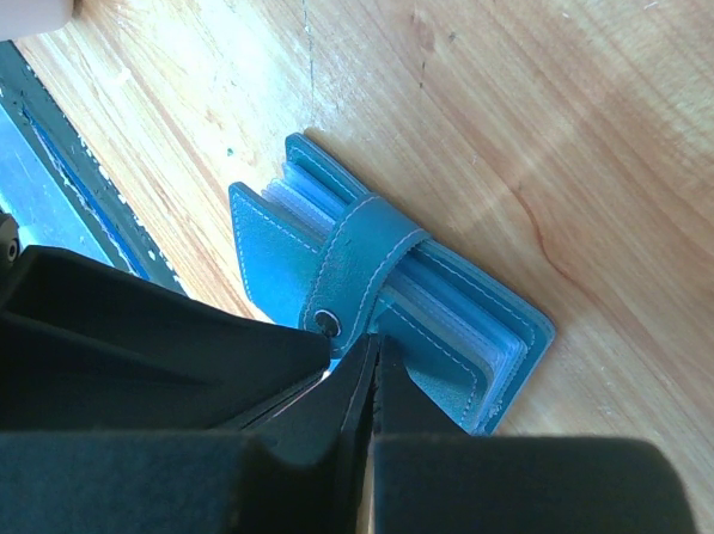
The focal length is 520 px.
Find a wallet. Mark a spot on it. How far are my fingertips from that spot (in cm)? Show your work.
Where the fingertips would meet: at (376, 346), depth: about 14.9 cm
Wallet: at (351, 275), depth: about 14.2 cm
Forward = object depth - fingertip depth = 14.2 - 14.9 = -0.7 cm
Right of the fingertips: about -0.7 cm
Down from the fingertips: about -2.0 cm
Straight-line distance = sqrt(forward^2 + right^2 + down^2) = sqrt((-0.7)^2 + (-0.7)^2 + (-2.0)^2) = 2.2 cm
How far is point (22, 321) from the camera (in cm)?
10.9
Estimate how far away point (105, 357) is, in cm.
11.7
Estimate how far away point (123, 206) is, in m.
0.353
